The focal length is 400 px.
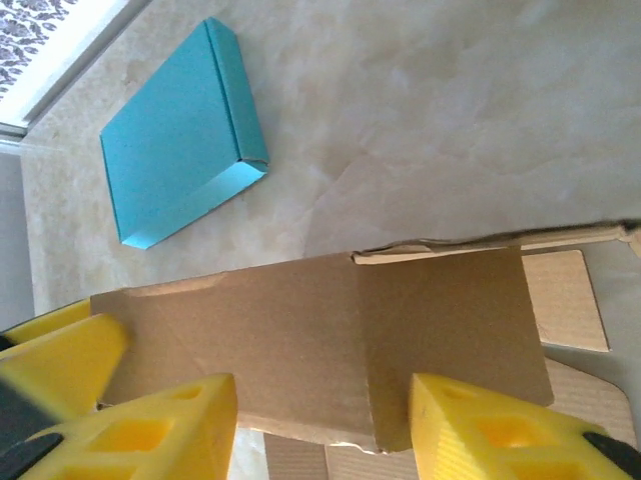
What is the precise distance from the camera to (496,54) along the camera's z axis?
218 mm

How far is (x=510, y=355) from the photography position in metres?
0.110

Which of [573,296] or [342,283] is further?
[573,296]

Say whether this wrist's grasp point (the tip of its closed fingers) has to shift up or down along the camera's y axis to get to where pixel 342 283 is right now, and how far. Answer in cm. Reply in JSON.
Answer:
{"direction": "up", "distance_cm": 2.6}

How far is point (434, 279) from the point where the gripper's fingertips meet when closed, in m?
0.040

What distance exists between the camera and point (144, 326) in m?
0.149

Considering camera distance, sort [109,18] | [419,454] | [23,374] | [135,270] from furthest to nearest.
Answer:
[109,18] → [135,270] → [23,374] → [419,454]

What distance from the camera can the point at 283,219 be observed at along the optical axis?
311mm

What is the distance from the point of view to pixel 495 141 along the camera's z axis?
0.219 metres

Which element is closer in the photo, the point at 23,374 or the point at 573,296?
the point at 23,374

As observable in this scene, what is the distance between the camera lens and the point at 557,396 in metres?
0.202

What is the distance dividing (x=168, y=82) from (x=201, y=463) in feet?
1.157

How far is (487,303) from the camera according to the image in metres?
0.111

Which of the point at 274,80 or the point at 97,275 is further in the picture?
the point at 97,275

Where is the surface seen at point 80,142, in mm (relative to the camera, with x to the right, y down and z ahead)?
(-322, -137, 523)

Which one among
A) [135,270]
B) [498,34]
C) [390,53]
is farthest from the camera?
[135,270]

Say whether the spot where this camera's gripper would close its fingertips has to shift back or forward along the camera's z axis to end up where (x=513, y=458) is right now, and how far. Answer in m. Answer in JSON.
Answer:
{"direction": "back", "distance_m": 0.035}

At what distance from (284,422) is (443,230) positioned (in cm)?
16.7

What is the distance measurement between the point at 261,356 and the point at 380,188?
175mm

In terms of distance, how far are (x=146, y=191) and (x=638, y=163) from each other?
368mm

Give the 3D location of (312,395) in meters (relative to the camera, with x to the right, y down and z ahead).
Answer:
(-0.002, 0.037, 0.096)

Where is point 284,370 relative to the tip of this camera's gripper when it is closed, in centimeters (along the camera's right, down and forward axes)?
(-1.0, -0.2, 1.0)

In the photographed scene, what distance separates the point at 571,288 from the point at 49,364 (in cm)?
22.9

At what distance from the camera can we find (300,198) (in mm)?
301

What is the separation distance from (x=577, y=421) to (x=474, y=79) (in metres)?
0.206

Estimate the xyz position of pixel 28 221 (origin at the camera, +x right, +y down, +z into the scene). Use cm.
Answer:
(-47.9, -3.7, 63.8)

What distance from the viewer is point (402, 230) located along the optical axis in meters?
0.252
